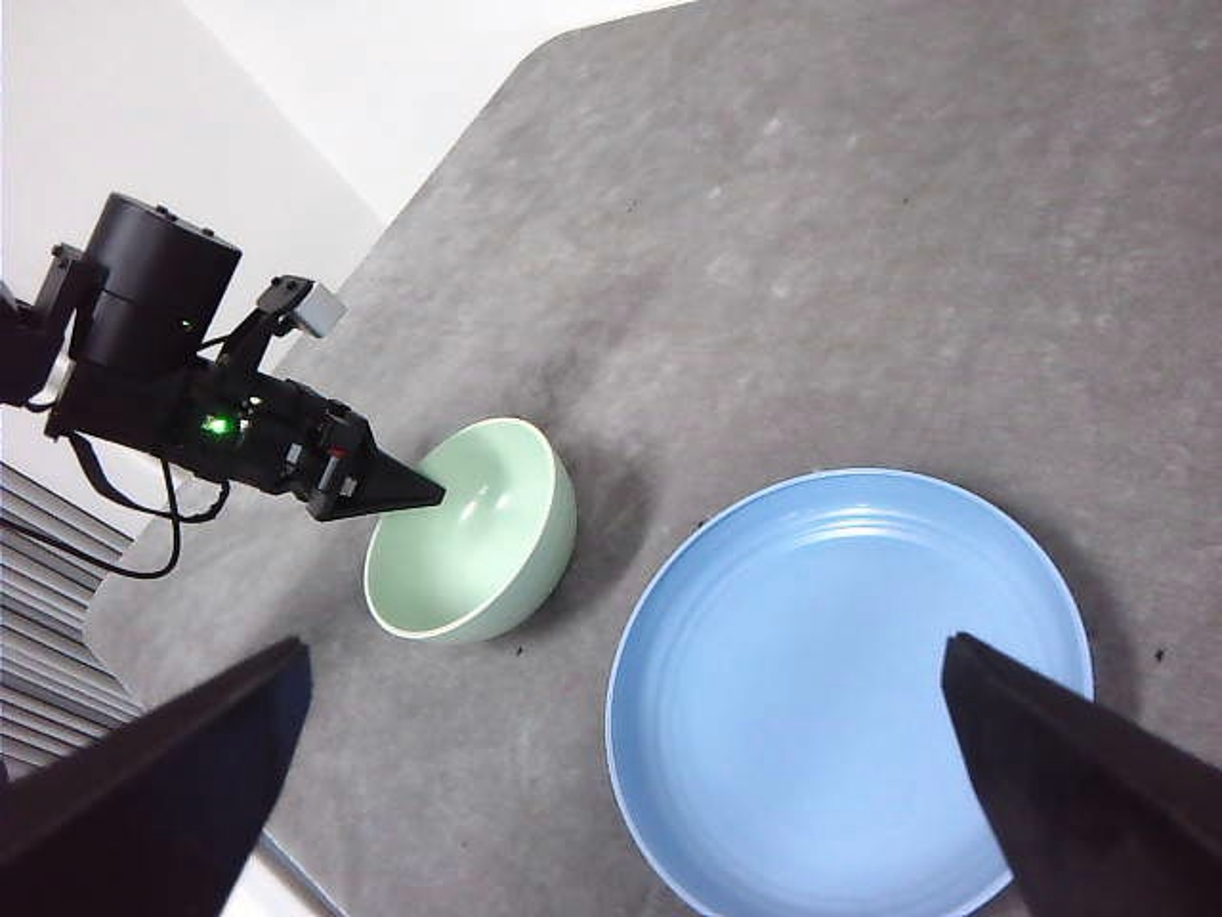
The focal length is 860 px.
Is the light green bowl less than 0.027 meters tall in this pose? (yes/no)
No
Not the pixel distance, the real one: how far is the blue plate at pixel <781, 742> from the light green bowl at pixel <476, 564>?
0.229 meters
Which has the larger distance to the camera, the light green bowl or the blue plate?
The light green bowl
